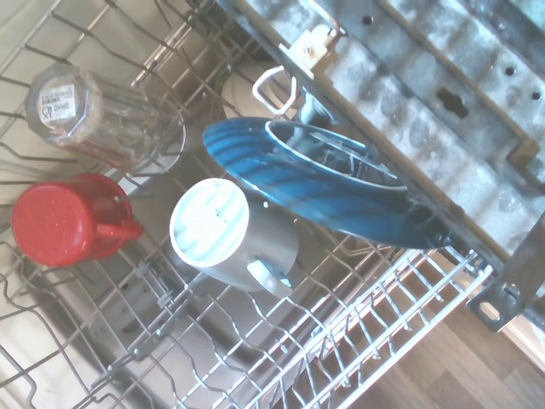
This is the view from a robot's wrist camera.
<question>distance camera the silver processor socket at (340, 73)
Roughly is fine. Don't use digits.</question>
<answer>silver processor socket not visible</answer>
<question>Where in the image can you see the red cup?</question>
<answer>(63, 220)</answer>
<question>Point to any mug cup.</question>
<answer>(226, 238)</answer>
